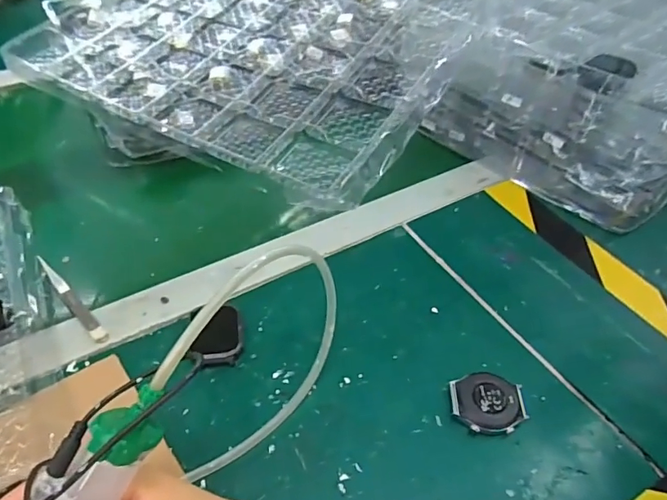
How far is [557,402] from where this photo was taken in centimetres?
35.5

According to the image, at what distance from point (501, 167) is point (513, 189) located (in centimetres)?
2.9

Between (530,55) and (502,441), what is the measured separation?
0.37 metres

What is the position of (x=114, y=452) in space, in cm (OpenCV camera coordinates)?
(-9.2, 8.6, 19.5)

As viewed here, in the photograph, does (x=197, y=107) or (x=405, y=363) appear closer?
(x=405, y=363)

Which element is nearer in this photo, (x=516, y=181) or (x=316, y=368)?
(x=316, y=368)

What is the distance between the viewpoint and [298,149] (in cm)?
42.9

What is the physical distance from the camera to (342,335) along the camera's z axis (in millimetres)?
384

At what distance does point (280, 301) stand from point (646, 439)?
28.4cm

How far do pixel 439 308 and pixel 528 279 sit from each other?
90 mm

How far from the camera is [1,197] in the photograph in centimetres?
45.6

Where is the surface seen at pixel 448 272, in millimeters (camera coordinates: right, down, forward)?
(103, 22, 442)

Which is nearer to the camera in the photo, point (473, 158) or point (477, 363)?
point (477, 363)

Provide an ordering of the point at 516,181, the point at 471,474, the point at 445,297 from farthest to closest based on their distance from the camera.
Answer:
the point at 516,181 → the point at 445,297 → the point at 471,474

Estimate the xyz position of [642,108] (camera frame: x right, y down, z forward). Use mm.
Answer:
(267, -119, 448)

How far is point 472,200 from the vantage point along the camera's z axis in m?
0.51

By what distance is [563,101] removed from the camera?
496mm

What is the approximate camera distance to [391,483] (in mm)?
307

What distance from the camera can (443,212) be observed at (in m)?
0.50

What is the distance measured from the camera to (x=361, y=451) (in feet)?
1.05

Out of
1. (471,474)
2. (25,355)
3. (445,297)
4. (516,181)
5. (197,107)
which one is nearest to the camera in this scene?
(471,474)

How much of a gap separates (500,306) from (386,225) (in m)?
0.13

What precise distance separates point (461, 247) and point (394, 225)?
0.217ft
